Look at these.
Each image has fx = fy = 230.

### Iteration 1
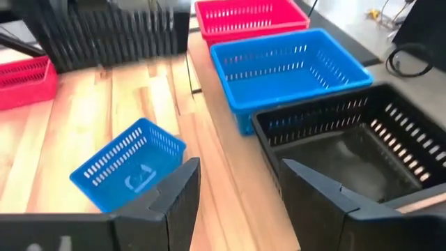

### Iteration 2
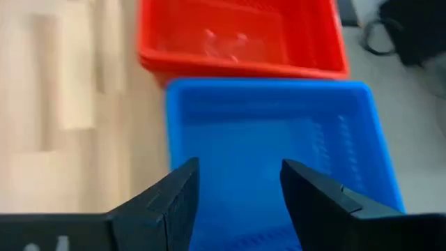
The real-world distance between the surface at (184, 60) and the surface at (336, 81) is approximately 114 millimeters.
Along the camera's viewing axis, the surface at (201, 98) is 149 millimeters out.
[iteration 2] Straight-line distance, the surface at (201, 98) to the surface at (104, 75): 250 millimeters.
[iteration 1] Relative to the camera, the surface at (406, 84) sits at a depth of 1759 millimeters.
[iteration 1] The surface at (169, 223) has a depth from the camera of 59 millimeters.
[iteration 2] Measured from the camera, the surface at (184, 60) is 147 millimeters away.
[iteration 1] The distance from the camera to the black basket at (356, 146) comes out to 242 millimeters.
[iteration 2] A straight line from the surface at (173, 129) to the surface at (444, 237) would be 110 millimeters long.
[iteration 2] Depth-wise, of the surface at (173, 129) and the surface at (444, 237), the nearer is the surface at (444, 237).
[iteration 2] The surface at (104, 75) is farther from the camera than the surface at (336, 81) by 162 millimeters.
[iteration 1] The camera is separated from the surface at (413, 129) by 213 millimeters.
